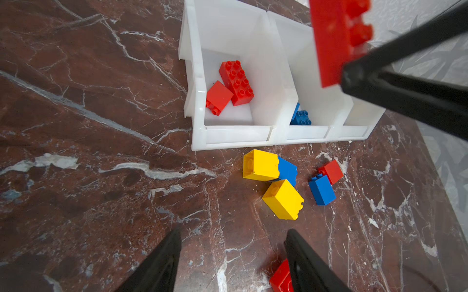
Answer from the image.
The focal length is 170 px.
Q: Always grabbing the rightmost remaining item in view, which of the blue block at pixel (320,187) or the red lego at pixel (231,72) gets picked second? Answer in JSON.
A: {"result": "the red lego"}
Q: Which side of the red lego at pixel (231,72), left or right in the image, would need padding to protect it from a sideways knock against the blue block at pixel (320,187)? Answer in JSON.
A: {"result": "right"}
